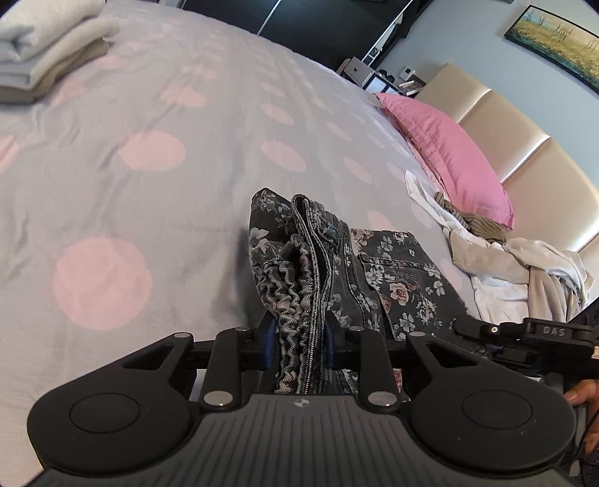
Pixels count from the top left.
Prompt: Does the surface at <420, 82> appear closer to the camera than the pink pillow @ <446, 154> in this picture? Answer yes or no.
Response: No.

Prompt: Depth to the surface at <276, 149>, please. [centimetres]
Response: In camera coordinates, the surface at <276, 149> has a depth of 37.3cm.

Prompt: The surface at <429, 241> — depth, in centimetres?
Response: The surface at <429, 241> lies at roughly 48.7cm from the camera.

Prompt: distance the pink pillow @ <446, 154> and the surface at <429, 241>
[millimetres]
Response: A straight line from the pink pillow @ <446, 154> to the surface at <429, 241> would be 582mm long.

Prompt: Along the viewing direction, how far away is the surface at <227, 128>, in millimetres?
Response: The range from the camera to the surface at <227, 128> is 337mm.

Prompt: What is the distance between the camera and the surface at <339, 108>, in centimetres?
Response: From the viewpoint of this photo, the surface at <339, 108> is 75.0cm away.

